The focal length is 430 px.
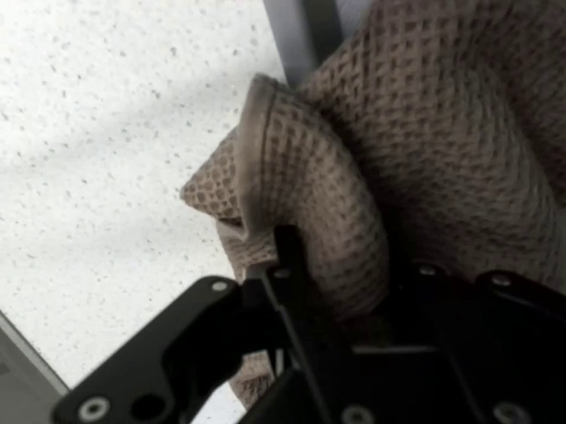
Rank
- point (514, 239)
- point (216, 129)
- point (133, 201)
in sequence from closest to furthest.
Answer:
point (514, 239) < point (216, 129) < point (133, 201)

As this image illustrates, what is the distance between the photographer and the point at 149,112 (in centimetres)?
18.2

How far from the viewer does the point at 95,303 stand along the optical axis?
0.262 m

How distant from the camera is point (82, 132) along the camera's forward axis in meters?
0.193

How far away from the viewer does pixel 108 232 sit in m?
0.226

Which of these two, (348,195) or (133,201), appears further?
(133,201)

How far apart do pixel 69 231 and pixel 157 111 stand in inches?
3.83

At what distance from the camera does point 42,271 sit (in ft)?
0.832

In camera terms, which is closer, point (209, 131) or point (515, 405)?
point (515, 405)

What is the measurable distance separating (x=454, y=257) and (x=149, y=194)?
0.452ft

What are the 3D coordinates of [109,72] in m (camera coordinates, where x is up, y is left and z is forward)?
(0.058, 0.072, 0.175)

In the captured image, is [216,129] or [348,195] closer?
[348,195]

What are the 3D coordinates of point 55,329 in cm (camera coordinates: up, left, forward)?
(-8.1, 15.7, 28.6)

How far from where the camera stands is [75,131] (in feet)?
0.634

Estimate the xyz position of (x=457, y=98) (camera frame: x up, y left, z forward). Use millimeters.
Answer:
(33, -50, 127)

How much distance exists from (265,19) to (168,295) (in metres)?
0.162

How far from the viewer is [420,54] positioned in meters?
0.123

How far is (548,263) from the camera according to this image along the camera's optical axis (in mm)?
152

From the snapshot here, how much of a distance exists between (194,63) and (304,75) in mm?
49

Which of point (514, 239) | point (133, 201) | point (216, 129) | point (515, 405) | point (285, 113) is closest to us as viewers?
point (515, 405)

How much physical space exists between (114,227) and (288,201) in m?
0.127

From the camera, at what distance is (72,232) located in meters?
0.231

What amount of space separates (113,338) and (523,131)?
257mm
